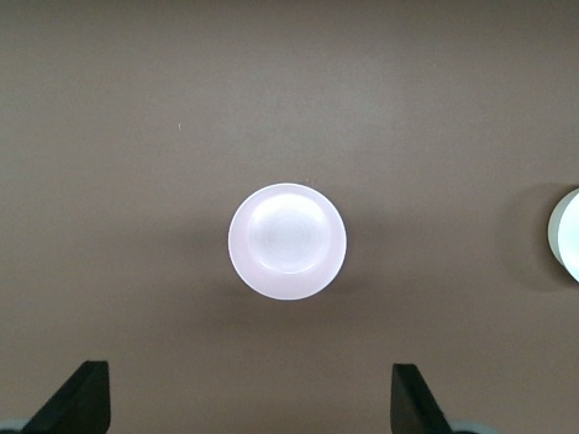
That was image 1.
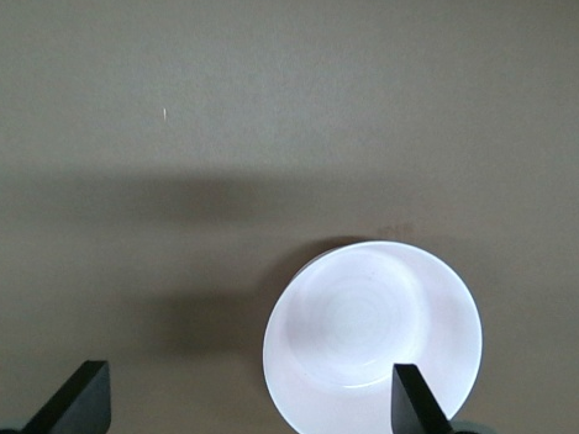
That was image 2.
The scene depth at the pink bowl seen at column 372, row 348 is 0.305 m.
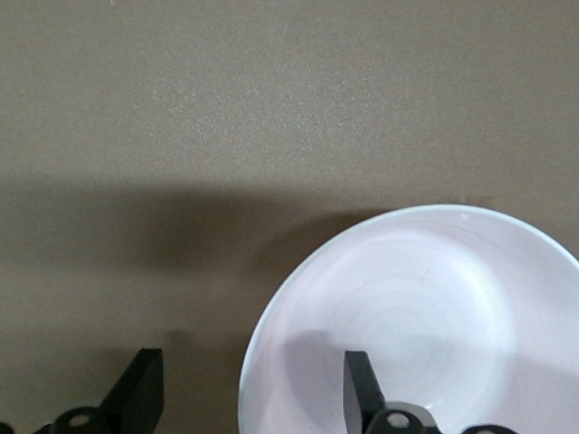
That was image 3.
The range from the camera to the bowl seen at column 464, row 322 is 0.190 m.
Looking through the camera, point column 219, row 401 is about 0.185 m away.
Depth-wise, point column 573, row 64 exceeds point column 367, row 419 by 0.064 m.
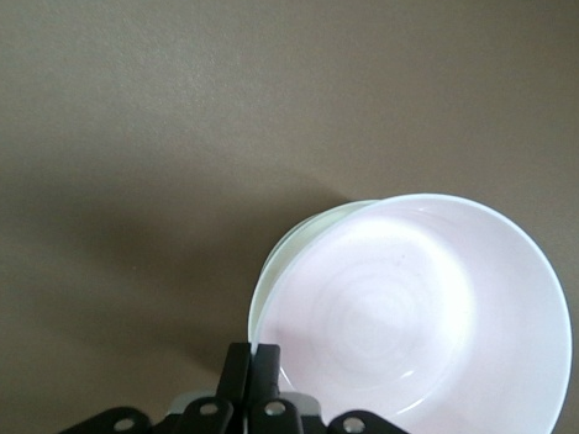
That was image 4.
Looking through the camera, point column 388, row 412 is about 0.217 m away.
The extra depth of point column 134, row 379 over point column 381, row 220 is 0.043 m.
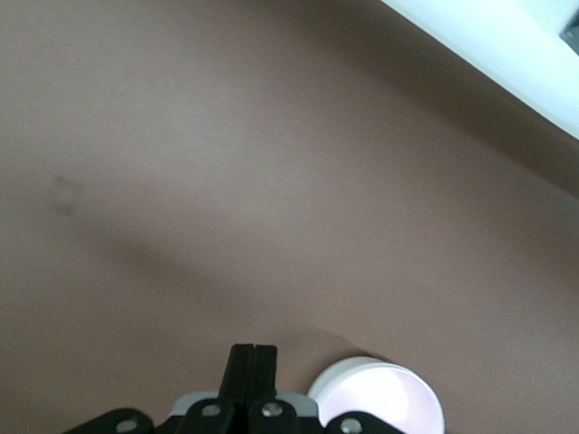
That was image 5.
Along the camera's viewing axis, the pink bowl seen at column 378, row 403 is 0.437 m out.
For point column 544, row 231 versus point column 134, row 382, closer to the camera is point column 134, row 382.
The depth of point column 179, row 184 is 0.394 m.
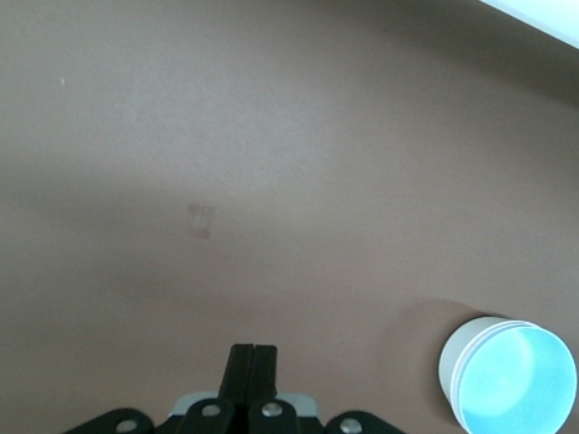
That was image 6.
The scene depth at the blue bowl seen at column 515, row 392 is 0.486 m.
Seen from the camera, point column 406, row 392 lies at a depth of 0.477 m.
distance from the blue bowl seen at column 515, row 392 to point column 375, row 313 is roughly 0.167 m
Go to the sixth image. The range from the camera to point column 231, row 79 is 0.407 m.
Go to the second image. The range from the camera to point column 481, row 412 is 0.320 m.
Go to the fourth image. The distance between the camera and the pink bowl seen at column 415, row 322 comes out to 0.220 m.
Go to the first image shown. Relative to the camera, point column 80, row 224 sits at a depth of 0.532 m.
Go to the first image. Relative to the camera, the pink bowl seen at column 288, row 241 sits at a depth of 0.528 m.
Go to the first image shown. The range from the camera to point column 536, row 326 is 0.529 m.
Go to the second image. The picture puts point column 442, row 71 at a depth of 0.284 m.
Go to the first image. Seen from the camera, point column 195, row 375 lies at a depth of 0.547 m.
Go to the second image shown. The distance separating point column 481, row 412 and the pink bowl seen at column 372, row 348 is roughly 0.088 m.
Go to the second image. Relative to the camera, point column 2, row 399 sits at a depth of 0.280 m.
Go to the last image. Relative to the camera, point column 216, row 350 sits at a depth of 0.434 m.
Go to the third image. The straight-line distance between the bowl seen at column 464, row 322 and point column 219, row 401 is 0.100 m.
